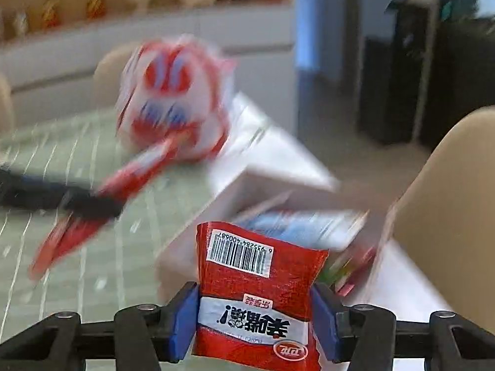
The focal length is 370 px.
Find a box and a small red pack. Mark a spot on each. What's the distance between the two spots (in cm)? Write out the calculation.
Box: at (249, 188), depth: about 48.3 cm
Small red pack: at (255, 280), depth: about 12.9 cm
Gap across the image: about 4.7 cm
Depth gap = 48.3 - 12.9 = 35.4 cm
Distance = sqrt(gap across the image^2 + depth gap^2) = sqrt(4.7^2 + 35.4^2) = 35.7 cm
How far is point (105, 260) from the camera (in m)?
0.436
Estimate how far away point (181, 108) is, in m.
0.576
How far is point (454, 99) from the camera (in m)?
2.002
